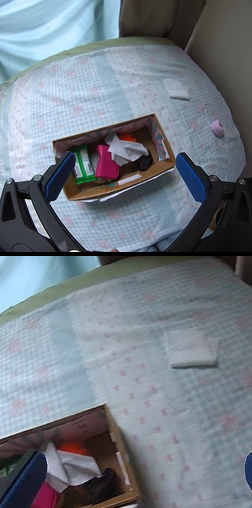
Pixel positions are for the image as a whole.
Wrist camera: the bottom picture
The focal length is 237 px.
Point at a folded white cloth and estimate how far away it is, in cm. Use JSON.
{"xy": [192, 347], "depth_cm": 52.7}
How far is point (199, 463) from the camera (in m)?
0.415
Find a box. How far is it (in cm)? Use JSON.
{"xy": [130, 477], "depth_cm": 33.7}
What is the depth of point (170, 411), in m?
0.475
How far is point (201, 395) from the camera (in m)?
0.481
